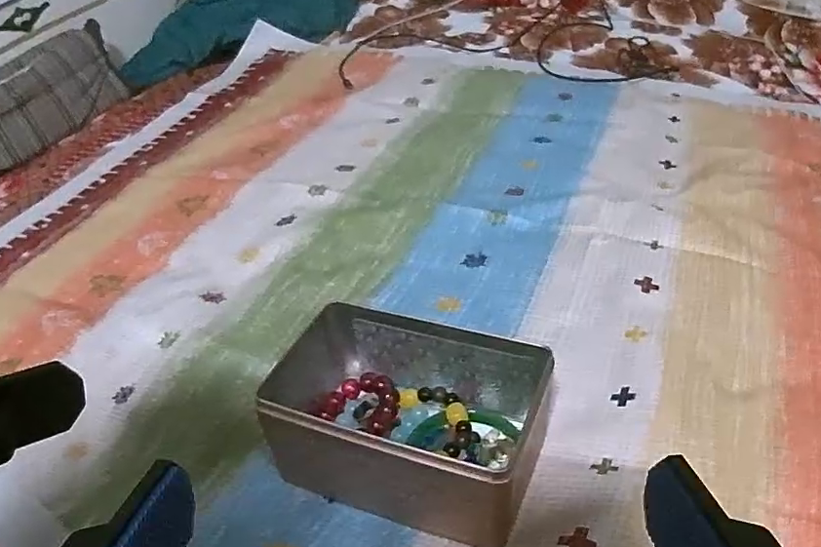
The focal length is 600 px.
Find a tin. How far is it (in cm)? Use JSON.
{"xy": [392, 483], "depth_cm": 29.3}
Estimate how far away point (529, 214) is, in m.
0.535
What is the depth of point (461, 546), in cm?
29.8
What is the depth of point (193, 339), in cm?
43.7
